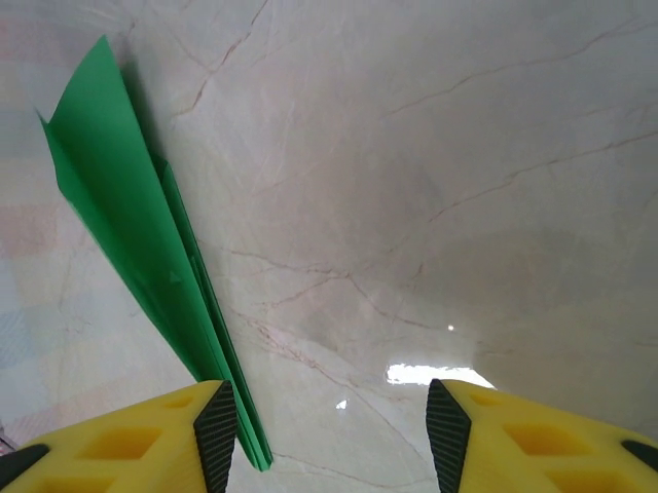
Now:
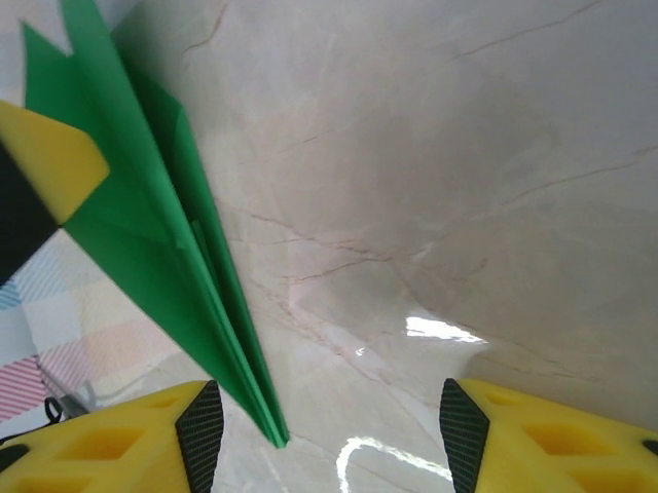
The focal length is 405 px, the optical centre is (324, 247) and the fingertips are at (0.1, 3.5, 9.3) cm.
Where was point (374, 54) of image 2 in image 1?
[326, 115]
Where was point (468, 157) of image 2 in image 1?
[400, 188]
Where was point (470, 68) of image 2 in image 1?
[394, 123]
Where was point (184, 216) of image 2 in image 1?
[184, 251]
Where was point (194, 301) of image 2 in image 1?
[180, 335]
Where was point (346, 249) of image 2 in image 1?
[314, 271]
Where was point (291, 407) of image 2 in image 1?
[273, 426]
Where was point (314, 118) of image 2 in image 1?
[281, 166]
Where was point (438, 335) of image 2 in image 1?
[393, 335]
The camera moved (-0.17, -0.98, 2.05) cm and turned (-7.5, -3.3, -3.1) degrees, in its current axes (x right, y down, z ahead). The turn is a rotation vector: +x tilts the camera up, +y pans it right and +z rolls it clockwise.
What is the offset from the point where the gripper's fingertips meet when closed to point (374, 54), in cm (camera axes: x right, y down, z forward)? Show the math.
Match in image 1: (326, 115)
Lens distortion: small
Corrected for the turn = (326, 115) rotated by (7.5, 3.3, 3.1) degrees = (359, 54)
Disparity in x = 359 - 374 = -15 px
Pixels from centre = 359 - 324 = 35 px
Depth = (focal length * move right - pixels from centre * move ahead) / disparity = (405 * (-0.17) - 35 * 2.05) / (-15) = (-68.85 - 71.75) / (-15) = -140.6 / (-15) = 9.4 cm
Right of the camera = (x - centre x) * depth / focal length = (374 - 324) * 9.4 / 405 = 1.2 cm
Down from the camera = (y - centre y) * depth / focal length = (54 - 247) * 9.4 / 405 = -4.5 cm
From the fingertips = (right, down, depth) - fingertips = (1.2, -4.5, 9.4) - (0.1, 3.5, 9.3) = (1.1, -8.0, 0.1) cm
Between the fingers? no
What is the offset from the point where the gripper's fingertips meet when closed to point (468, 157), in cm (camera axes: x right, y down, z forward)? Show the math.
Match in image 1: (400, 188)
Lens distortion: small
Corrected for the turn = (400, 188) rotated by (7.5, 3.3, 3.1) degrees = (432, 136)
Disparity in x = 432 - 468 = -36 px
Pixels from centre = 432 - 324 = 108 px
Depth = (focal length * move right - pixels from centre * move ahead) / disparity = (405 * (-0.17) - 108 * 2.05) / (-36) = (-68.85 - 221.4) / (-36) = -290.25 / (-36) = 8.1 cm
Right of the camera = (x - centre x) * depth / focal length = (468 - 324) * 8.1 / 405 = 2.9 cm
Down from the camera = (y - centre y) * depth / focal length = (157 - 247) * 8.1 / 405 = -1.8 cm
From the fingertips = (right, down, depth) - fingertips = (2.9, -1.8, 8.1) - (0.1, 3.5, 9.3) = (2.8, -5.3, -1.2) cm
Between the fingers? no
